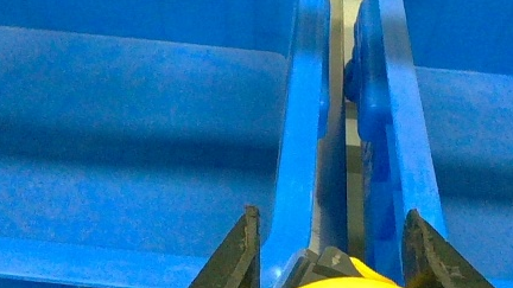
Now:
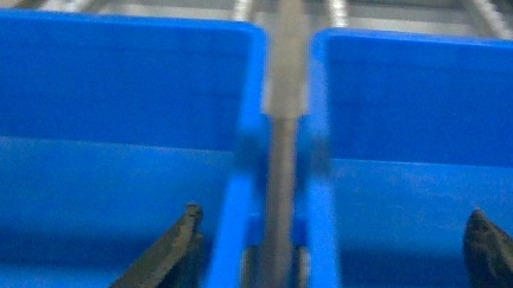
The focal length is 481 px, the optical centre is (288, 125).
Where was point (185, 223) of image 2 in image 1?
on the gripper
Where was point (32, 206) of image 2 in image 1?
[55, 102]
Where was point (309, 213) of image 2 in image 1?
[391, 100]
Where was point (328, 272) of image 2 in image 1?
[422, 164]
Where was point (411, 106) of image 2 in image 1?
[476, 4]
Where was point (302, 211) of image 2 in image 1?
[377, 101]
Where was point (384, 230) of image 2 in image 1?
[436, 140]
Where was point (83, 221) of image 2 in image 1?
[111, 118]
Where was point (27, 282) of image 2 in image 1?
[55, 179]
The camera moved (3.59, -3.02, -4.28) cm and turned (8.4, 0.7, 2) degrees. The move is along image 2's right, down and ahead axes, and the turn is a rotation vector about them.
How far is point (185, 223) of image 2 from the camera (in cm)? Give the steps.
Same point in image 1: it moves with the camera, so can't triangulate
Depth by eye ≈ 9.3 cm
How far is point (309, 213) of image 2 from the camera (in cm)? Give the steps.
Same point in image 1: (391, 100)
Lens distortion: small
Corrected for the turn = (391, 100) rotated by (-8.4, -0.7, -2) degrees = (385, 167)
Parallax in x = 385 - 309 = 76 px
Pixels from centre = 385 - 288 = 97 px
Depth = (focal length × move right - pixels from centre × move ahead) / parallax = (481 × 3.59 - 97 × (-4.28)) / 76 = (1726.79 - (-415.16)) / 76 = 2141.95 / 76 = 28.2 cm
